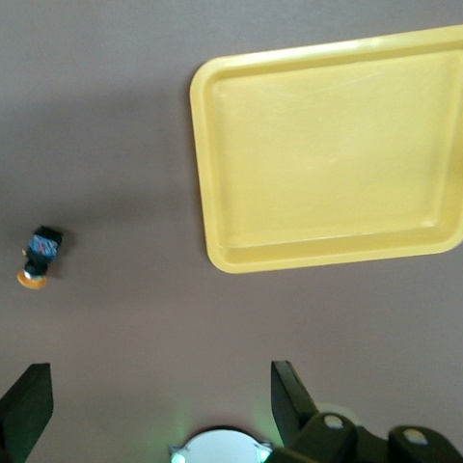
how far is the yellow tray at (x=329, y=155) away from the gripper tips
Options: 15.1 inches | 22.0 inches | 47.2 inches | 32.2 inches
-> 15.1 inches
